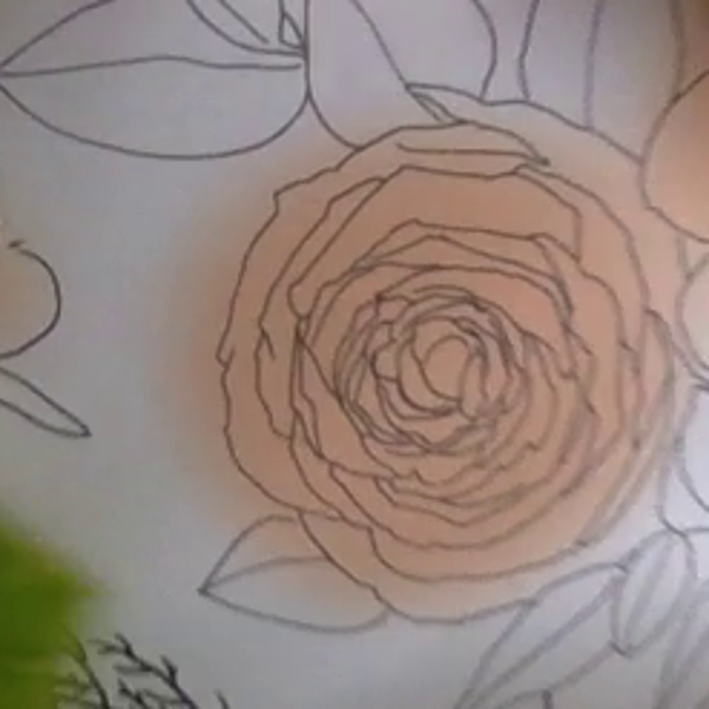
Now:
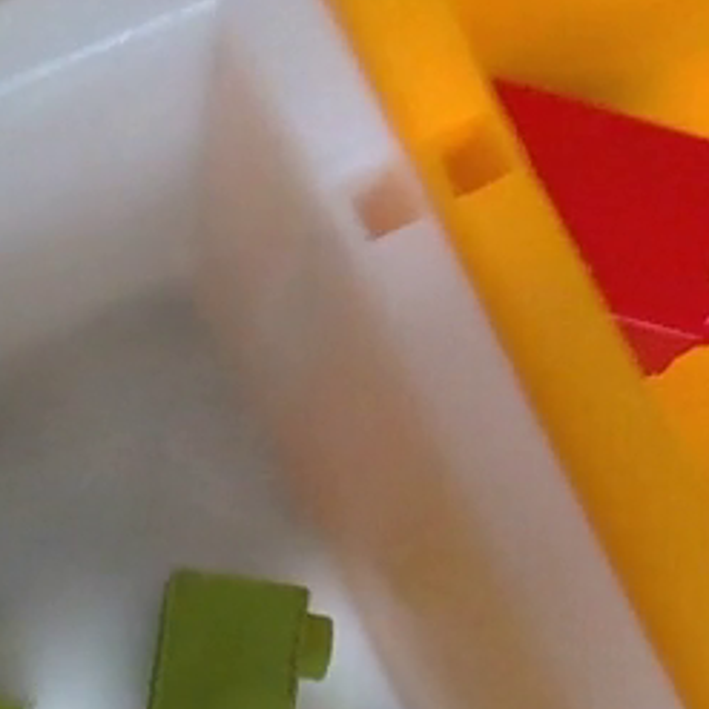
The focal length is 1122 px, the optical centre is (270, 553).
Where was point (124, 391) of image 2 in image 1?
out of view
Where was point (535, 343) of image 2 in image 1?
out of view
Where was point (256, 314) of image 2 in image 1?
out of view
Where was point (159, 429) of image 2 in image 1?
out of view
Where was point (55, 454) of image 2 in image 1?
out of view
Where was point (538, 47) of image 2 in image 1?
out of view
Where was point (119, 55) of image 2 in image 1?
out of view
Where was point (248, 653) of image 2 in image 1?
out of view
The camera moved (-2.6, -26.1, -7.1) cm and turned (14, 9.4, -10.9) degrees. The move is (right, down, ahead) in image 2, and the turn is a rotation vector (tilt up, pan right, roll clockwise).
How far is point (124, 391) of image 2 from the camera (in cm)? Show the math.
Same point in image 1: out of view, so can't triangulate
Estimated depth ≈ 18.4 cm
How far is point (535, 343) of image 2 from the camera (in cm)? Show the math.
Same point in image 1: out of view, so can't triangulate
Estimated depth ≈ 11.1 cm
